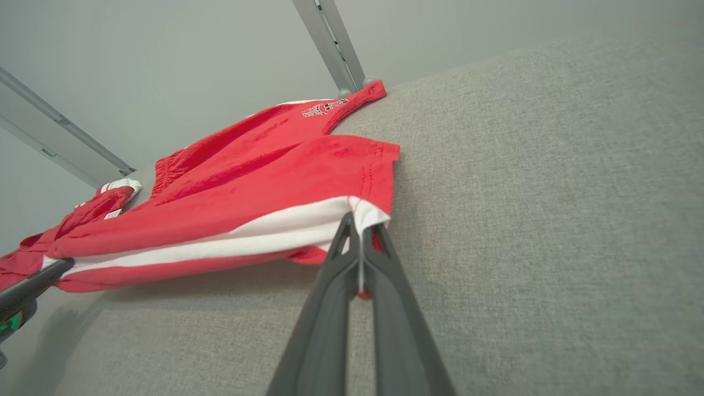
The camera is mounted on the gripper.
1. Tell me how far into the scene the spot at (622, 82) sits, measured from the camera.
17.5 cm
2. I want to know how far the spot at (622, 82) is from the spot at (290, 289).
26.2 cm
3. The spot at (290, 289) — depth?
17.7 cm
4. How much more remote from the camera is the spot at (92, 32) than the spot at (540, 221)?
49.8 cm
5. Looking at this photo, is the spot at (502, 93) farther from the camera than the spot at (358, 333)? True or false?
true
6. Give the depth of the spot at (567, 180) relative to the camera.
14.7 cm
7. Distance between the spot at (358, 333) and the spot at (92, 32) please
94.8 cm
